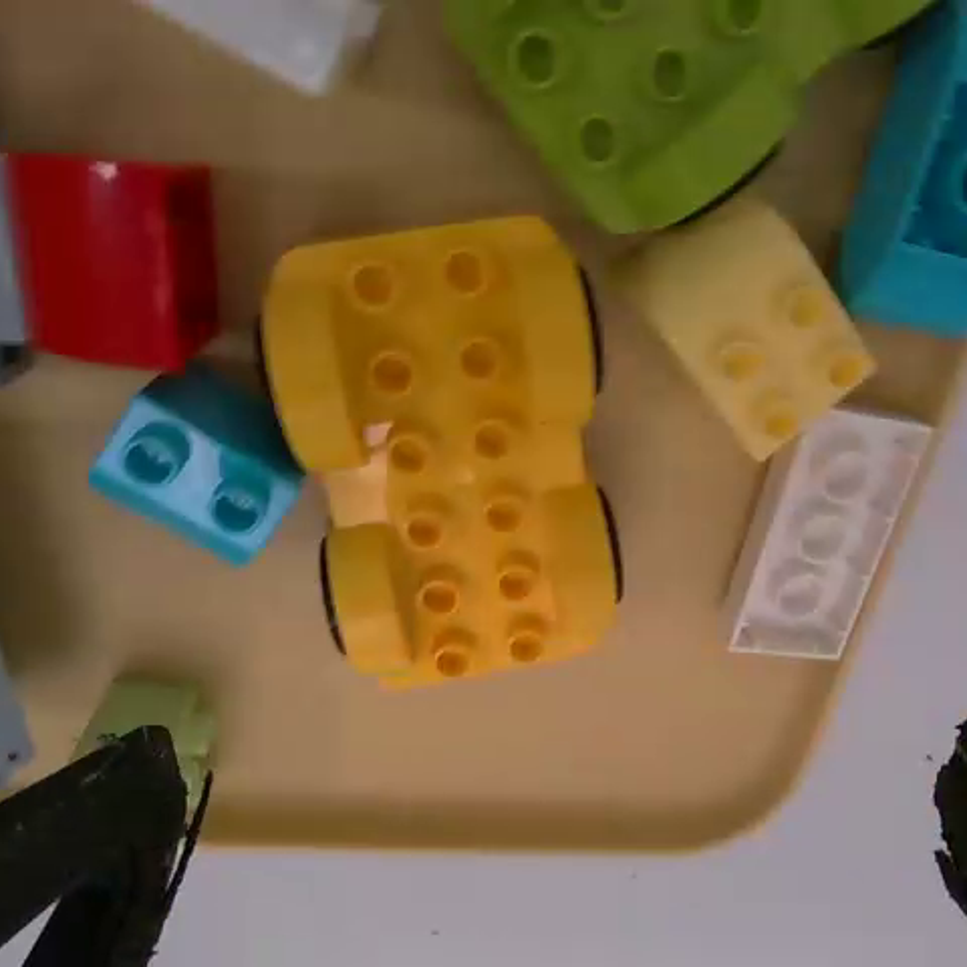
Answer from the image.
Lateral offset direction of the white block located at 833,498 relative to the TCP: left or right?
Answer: right
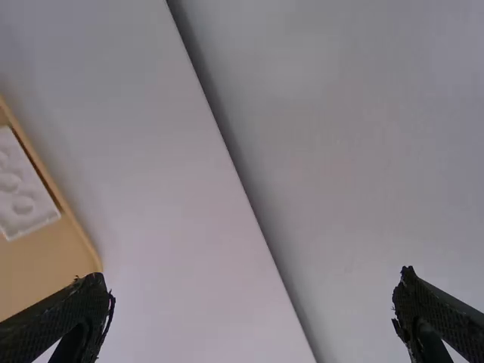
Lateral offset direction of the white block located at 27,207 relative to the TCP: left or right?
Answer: left
